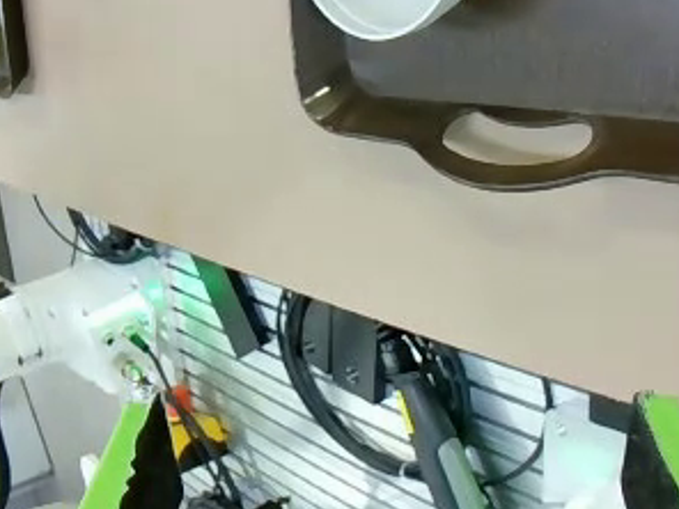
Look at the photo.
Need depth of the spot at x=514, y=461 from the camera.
~678 millimeters.

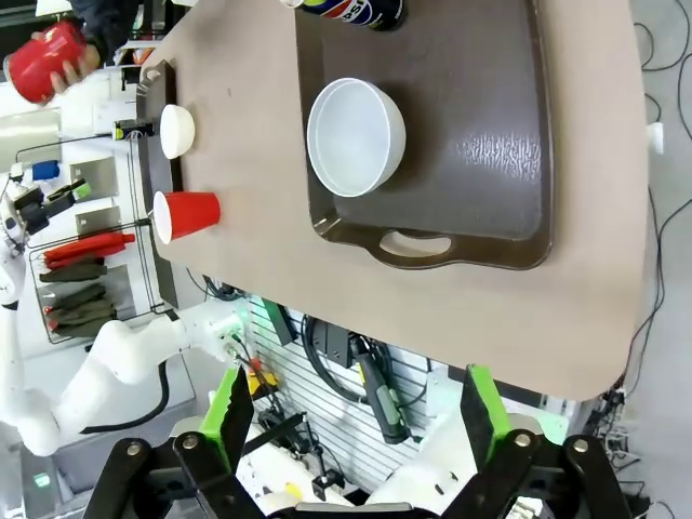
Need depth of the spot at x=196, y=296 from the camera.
~3539 millimeters.

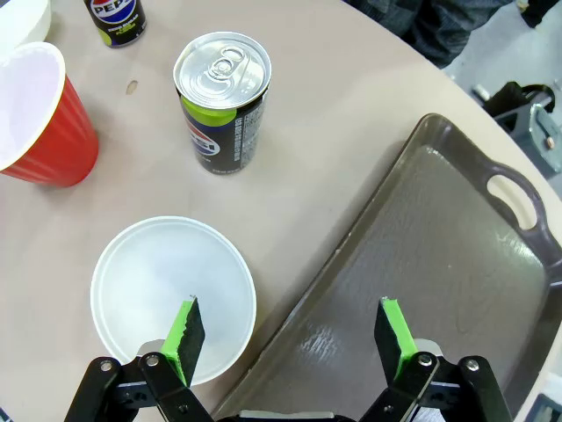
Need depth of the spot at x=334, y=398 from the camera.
~236 millimeters.

